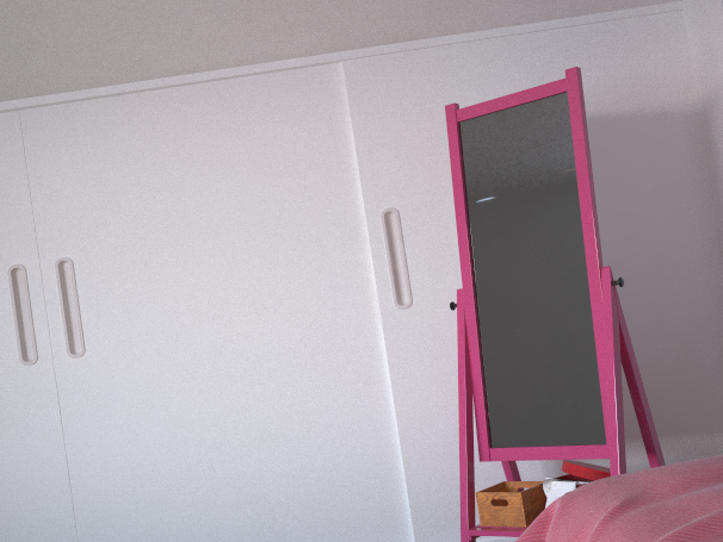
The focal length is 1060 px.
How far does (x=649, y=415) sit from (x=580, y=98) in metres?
0.95

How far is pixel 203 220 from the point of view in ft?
11.9

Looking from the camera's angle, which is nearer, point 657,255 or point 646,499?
point 646,499

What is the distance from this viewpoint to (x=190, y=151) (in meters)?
3.65

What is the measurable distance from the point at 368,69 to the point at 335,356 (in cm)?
100

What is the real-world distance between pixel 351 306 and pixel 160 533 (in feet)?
3.30

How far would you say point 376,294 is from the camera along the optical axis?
363 cm

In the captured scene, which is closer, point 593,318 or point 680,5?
point 593,318

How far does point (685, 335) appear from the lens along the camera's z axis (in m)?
3.60

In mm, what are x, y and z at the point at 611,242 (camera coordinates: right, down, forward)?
(856, -98, 3608)

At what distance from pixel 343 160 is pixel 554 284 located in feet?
3.01

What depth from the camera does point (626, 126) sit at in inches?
143

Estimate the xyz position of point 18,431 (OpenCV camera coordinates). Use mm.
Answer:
(-1169, 549, 3620)

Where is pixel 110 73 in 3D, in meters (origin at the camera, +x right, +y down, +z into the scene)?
(-0.84, -0.66, 3.54)

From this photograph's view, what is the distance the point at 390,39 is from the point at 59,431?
5.75 feet

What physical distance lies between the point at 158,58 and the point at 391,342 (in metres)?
1.23

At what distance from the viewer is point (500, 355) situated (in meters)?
3.25

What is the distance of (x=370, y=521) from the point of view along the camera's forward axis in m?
3.60

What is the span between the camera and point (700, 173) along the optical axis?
361 centimetres

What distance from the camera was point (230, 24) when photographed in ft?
11.0

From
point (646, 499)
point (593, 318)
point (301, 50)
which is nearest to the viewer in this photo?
point (646, 499)

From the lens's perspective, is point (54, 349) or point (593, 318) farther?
point (54, 349)

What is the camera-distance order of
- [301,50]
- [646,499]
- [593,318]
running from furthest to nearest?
[301,50]
[593,318]
[646,499]
